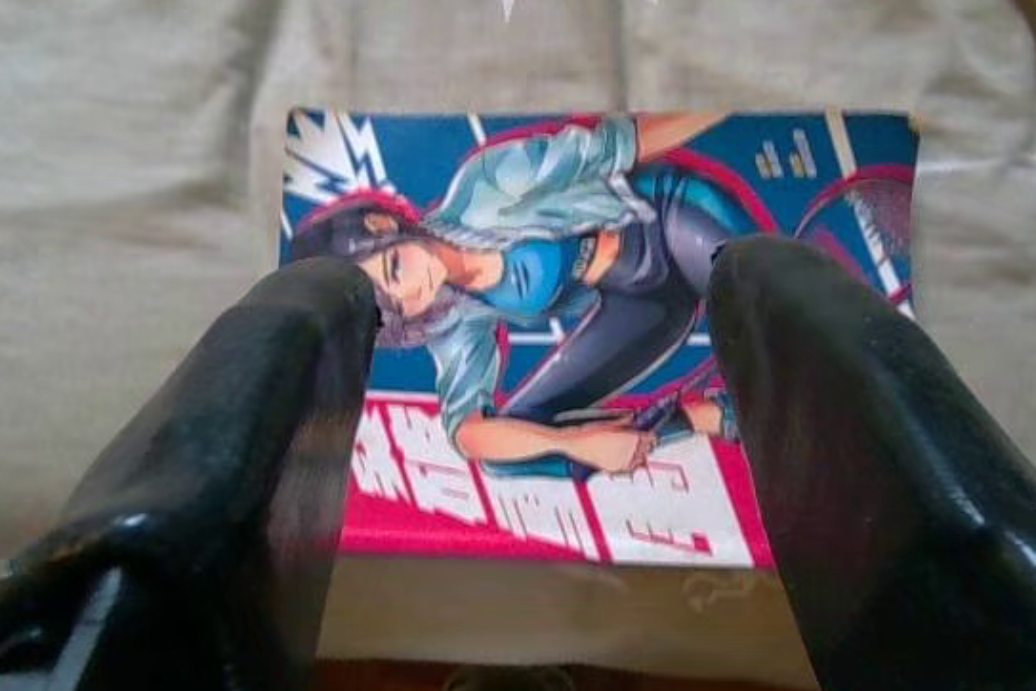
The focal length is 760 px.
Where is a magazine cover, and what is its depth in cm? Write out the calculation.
Pixel: (550, 413)
Endpoints: (597, 559), (599, 115)
Size in pixels = √((599 − 597)² + (559 − 115)²) = 444 px
Real size ≈ 14.3 cm
Depth = focal length × real size / size in pixels = 760 × 14.3 / 444 = 24.5 cm
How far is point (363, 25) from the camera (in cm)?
26.7
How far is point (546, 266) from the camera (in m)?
0.246
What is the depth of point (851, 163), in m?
0.241
